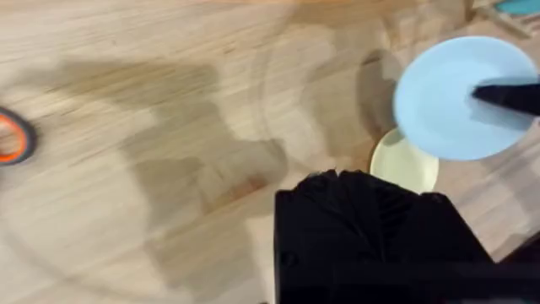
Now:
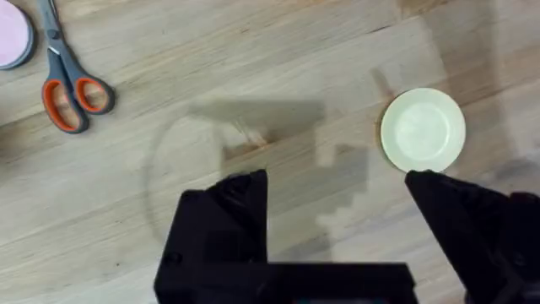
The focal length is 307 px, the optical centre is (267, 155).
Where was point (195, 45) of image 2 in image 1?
[163, 64]
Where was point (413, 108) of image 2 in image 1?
[396, 146]
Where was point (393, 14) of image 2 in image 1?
[383, 46]
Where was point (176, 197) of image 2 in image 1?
[138, 269]
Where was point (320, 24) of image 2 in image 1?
[314, 51]
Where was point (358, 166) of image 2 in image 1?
hidden
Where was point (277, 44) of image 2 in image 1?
[267, 70]
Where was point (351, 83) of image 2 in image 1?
[342, 119]
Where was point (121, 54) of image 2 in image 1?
[46, 71]
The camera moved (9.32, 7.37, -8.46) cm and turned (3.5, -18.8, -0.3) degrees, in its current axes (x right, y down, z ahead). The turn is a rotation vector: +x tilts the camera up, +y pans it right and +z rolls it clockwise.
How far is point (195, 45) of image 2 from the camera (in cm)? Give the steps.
Same point in image 1: (163, 64)
Lens distortion: small
Corrected for the turn = (163, 64) rotated by (-3.5, 18.8, 0.3) degrees = (269, 88)
Parallax in x = 269 - 195 = 74 px
Pixels from centre = 269 - 267 = 2 px
Depth = (focal length · move right - pixels from centre · move ahead) / parallax = (307 · 9.32 - 2 · (-8.46)) / 74 = (2861.24 - (-16.92)) / 74 = 2878.16 / 74 = 38.9 cm
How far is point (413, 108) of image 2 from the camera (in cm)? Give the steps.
Same point in image 1: (396, 146)
Lens distortion: small
Corrected for the turn = (396, 146) rotated by (-3.5, 18.8, 0.3) degrees = (540, 166)
Parallax in x = 540 - 413 = 127 px
Pixels from centre = 540 - 267 = 273 px
Depth = (focal length · move right - pixels from centre · move ahead) / parallax = (307 · 9.32 - 273 · (-8.46)) / 127 = (2861.24 - (-2309.58)) / 127 = 5170.82 / 127 = 40.7 cm
